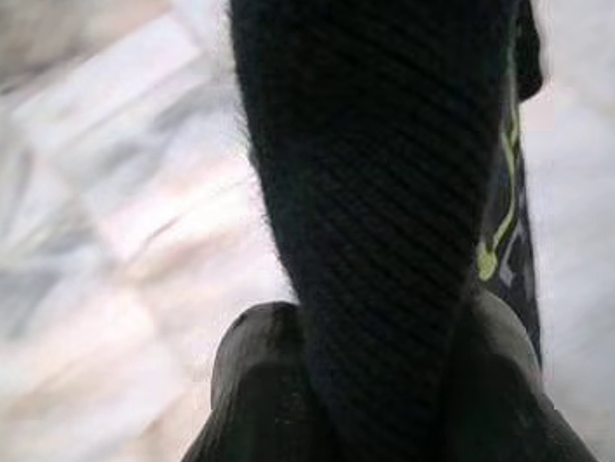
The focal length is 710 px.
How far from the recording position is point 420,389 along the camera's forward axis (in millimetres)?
60

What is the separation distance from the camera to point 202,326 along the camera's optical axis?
0.867 meters

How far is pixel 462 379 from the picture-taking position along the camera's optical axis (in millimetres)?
64

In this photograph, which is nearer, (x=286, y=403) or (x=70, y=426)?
(x=286, y=403)

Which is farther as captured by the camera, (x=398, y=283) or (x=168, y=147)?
(x=168, y=147)

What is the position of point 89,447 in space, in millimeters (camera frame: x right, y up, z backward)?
(-268, -266, -860)

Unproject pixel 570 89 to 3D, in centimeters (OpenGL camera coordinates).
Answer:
(31.1, 16.7, -82.8)

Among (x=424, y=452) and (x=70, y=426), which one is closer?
(x=424, y=452)

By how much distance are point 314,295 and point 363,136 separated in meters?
0.014

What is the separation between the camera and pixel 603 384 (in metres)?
0.687

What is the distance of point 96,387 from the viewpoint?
884mm

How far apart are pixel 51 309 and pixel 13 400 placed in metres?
0.126

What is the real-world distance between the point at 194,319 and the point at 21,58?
1.780 ft

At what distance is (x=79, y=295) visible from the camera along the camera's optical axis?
0.938m

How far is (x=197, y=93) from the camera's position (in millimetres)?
985

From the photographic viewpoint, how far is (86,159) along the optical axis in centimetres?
101.0

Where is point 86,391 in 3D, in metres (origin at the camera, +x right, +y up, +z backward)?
(-0.279, -0.202, -0.886)

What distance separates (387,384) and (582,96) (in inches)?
33.08

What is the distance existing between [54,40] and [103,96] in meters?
0.152

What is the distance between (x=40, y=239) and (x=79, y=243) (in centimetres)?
6.4

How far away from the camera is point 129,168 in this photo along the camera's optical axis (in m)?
0.980
